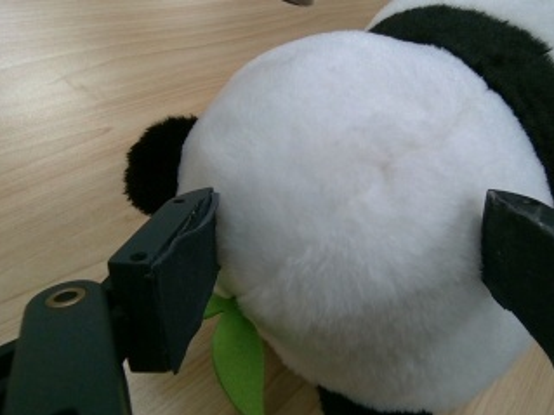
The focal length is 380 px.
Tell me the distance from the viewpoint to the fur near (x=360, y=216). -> The depth is 3.7 in.
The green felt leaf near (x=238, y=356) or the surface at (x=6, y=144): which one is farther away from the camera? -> The surface at (x=6, y=144) is the farther one.
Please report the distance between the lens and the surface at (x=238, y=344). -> I'd estimate 6.2 in.
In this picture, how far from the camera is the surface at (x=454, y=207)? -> Looks like 3.7 in.
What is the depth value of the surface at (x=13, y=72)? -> It's about 8.8 in away.
